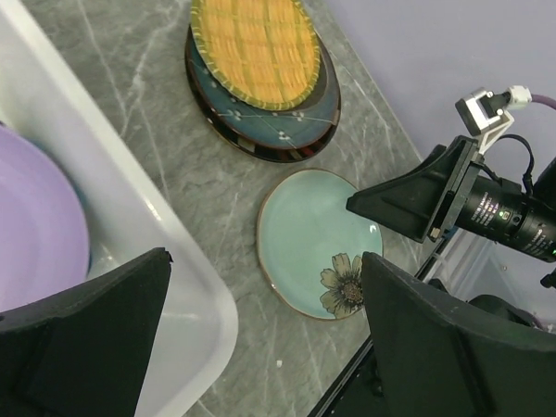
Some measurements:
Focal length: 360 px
<question>Can you tell how far the spot at (491, 257) is from the camera?
A: 68.0 cm
B: 35.9 cm</question>
<answer>A</answer>
<question>State how much farther from the camera the spot at (184, 77) is than the spot at (112, 405).
A: 34.7 cm
B: 63.9 cm</question>
<answer>A</answer>
<question>farther from camera: the spot at (278, 260) than the spot at (378, 208)?
A: No
B: Yes</question>
<answer>B</answer>
<question>Which has the lower depth value, the spot at (421, 389) or the spot at (440, 27)?
A: the spot at (421, 389)
B: the spot at (440, 27)</question>
<answer>A</answer>
<question>So how far is the spot at (421, 389) from the spot at (440, 27)?
A: 33.1 cm
B: 60.8 cm
C: 111.6 cm</question>
<answer>B</answer>
